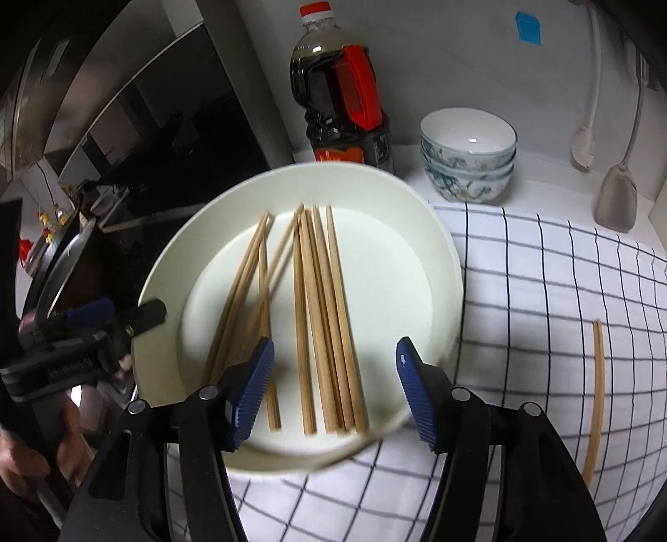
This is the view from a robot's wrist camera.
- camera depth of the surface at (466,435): 5.6 cm
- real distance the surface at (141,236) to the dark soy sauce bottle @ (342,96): 53.2 cm
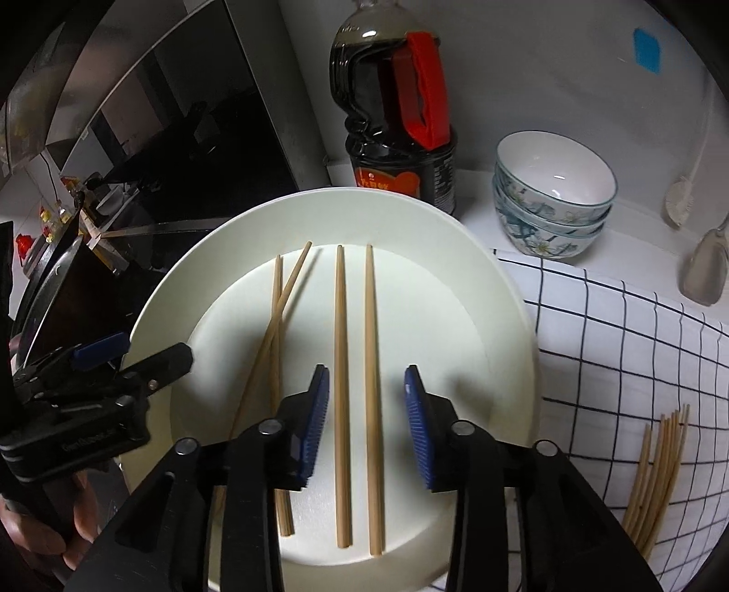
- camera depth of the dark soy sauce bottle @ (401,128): 18.5 cm
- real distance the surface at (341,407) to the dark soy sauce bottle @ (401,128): 20.9 cm
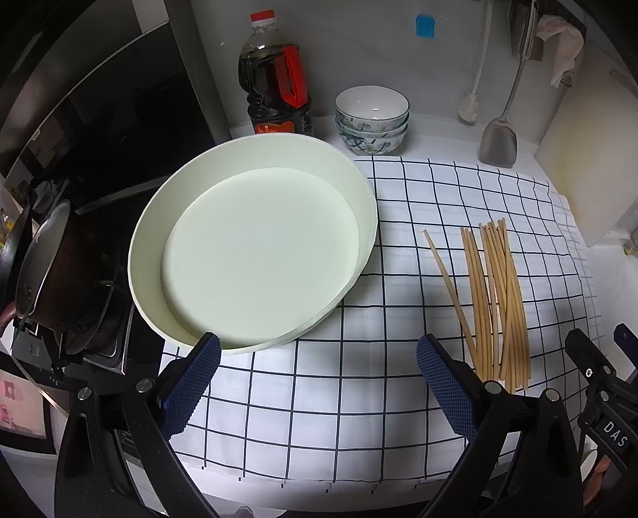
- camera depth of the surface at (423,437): 18.9 cm
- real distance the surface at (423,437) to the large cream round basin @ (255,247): 28.4 cm
